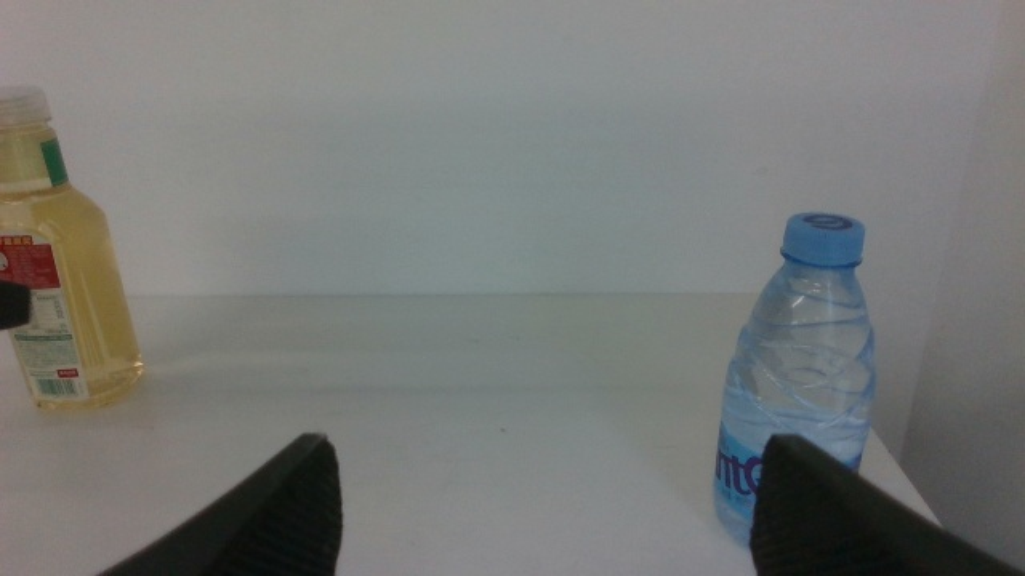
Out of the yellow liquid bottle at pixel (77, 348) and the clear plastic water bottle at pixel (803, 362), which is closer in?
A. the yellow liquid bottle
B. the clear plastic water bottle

B

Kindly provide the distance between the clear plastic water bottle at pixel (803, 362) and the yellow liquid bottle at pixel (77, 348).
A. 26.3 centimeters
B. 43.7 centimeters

B

